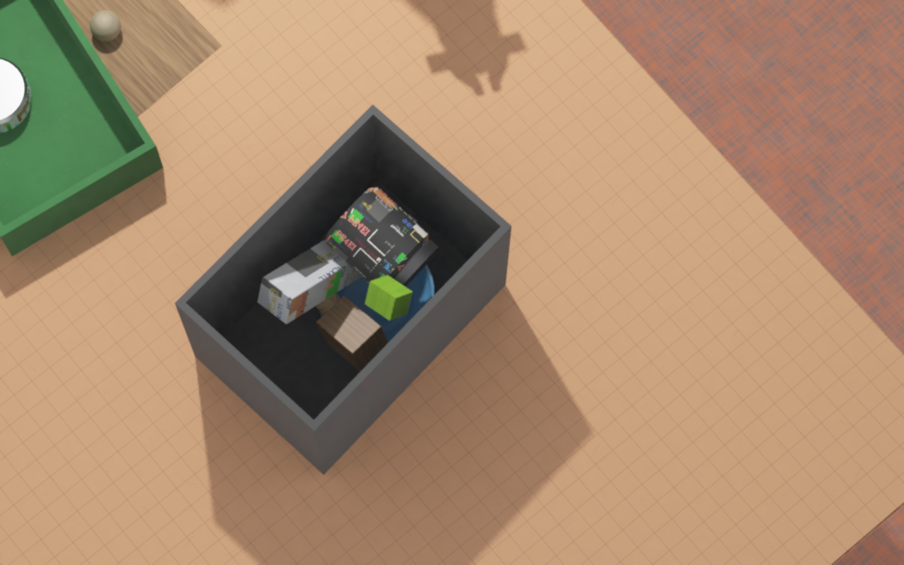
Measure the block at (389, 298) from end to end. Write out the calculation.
Real size ≈ 4.9 cm
Edges: (369, 285), (407, 310)
Apparent size = sqrt((407 - 369)^2 + (310 - 285)^2) = 45 px
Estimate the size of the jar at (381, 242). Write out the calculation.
Real size ≈ 10.1 cm
Edges: (347, 211), (416, 275)
Apparent size = sqrt((416 - 347)^2 + (275 - 211)^2) = 94 px
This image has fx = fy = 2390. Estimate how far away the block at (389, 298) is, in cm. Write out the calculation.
Depth = focal length * real size / apparent size = 2390 * 4.9 / 45 = 260.2 cm
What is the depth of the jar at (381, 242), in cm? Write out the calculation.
Depth = focal length * real size / apparent size = 2390 * 10.1 / 94 = 256.8 cm
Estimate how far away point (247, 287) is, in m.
2.628
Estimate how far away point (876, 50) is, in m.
3.736
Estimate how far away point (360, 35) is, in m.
2.802
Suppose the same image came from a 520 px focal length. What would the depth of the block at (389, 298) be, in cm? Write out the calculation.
Depth = focal length * real size / apparent size = 520 * 4.9 / 45 = 56.6 cm
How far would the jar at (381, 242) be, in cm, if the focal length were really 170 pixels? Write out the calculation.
Depth = focal length * real size / apparent size = 170 * 10.1 / 94 = 18.3 cm
